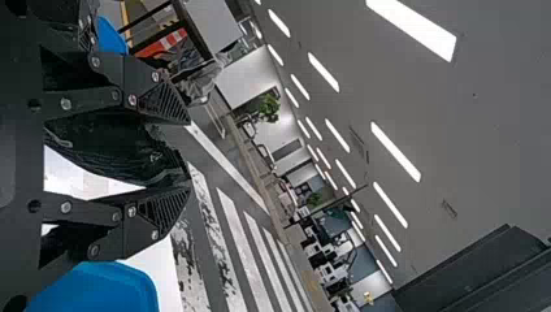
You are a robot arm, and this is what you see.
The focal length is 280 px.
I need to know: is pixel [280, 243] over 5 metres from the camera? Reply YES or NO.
YES

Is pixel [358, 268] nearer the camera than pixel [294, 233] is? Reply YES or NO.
NO

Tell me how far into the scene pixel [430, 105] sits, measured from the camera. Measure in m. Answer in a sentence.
Along the camera's viewing axis, pixel [430, 105] is 3.08 metres out.

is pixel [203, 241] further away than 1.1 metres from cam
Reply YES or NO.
YES

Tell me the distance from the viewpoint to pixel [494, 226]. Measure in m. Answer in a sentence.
From the lens, pixel [494, 226] is about 3.15 metres away.

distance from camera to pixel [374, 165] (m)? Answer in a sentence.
Pixel [374, 165] lies at roughly 6.02 metres from the camera.

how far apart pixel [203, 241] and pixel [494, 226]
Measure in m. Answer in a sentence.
Pixel [494, 226] lies at a distance from pixel [203, 241] of about 3.17 metres.

